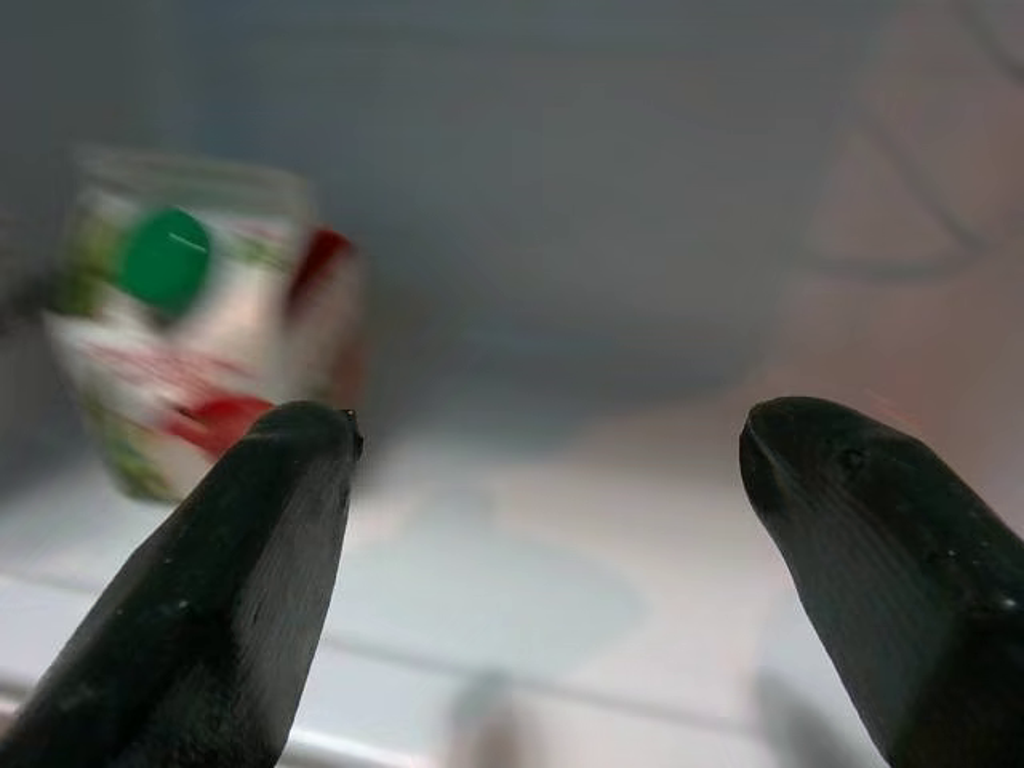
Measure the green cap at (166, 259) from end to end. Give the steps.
True size: about 2.6 cm
Endpoints: (144, 301), (190, 215)
Size in pixels = sqrt((190 - 144)^2 + (301 - 215)^2) = 98 px
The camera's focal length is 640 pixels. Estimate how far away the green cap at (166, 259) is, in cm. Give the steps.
Depth = focal length * true size / size in pixels = 640 * 2.6 / 98 = 17.0 cm
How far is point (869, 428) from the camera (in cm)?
7.6
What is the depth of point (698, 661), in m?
0.148
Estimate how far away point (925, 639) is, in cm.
6.3
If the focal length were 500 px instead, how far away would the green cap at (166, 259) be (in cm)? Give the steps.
Depth = focal length * true size / size in pixels = 500 * 2.6 / 98 = 13.3 cm
